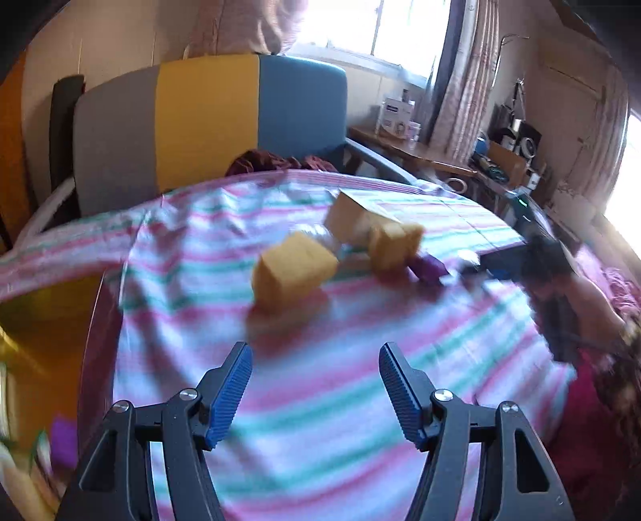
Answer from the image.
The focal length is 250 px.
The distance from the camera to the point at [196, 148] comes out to 70.7 centimeters.
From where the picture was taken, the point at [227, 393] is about 8.3 centimeters away.
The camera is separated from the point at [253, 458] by 13.4 centimeters.
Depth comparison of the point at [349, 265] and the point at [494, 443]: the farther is the point at [349, 265].
